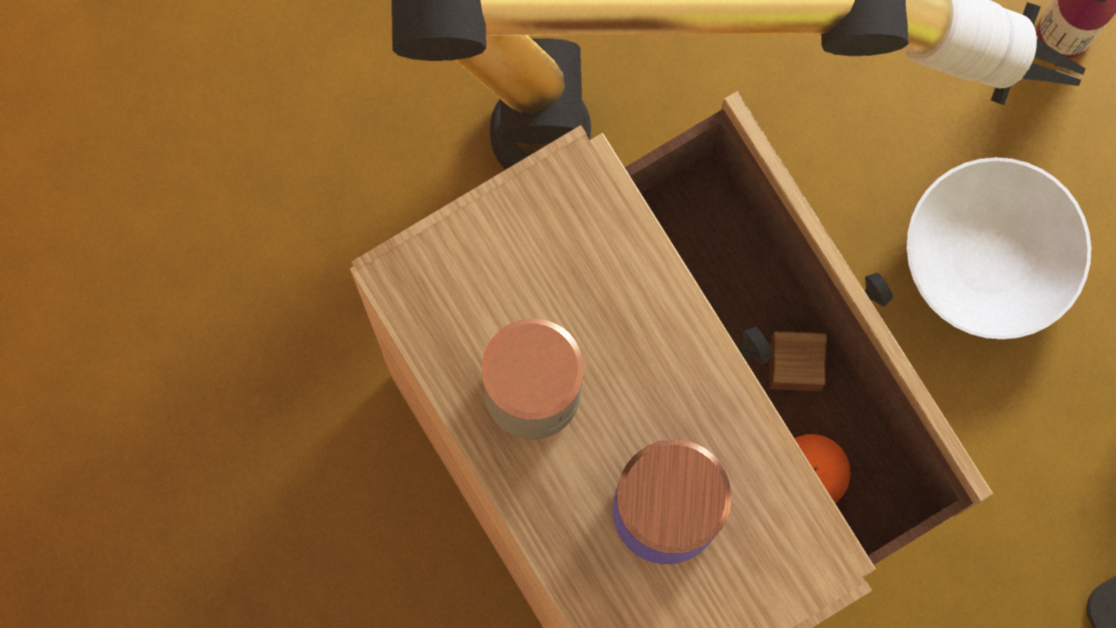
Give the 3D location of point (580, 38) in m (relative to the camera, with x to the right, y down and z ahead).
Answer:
(0.020, -0.253, 2.476)

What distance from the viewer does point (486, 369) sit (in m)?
1.736

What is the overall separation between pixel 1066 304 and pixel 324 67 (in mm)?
704

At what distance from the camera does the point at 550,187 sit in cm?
188.0

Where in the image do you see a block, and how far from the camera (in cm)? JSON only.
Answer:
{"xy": [798, 361], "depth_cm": 209.8}

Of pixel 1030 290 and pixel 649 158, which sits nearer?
pixel 649 158

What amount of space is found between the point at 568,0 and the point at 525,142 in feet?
1.014

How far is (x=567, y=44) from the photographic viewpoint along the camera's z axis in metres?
2.277

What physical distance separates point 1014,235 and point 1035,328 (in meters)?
0.107

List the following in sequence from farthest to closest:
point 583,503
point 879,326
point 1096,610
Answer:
point 1096,610, point 879,326, point 583,503

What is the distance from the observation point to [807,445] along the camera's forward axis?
81.85 inches

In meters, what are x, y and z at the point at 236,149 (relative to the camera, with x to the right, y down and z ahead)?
(-0.293, -0.150, 2.457)

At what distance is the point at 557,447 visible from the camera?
6.071ft

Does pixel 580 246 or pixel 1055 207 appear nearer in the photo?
pixel 580 246

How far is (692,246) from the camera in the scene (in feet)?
7.064

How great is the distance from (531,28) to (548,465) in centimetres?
36.4

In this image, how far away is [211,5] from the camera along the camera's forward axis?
2.478 metres

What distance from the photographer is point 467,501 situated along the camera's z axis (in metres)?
2.385
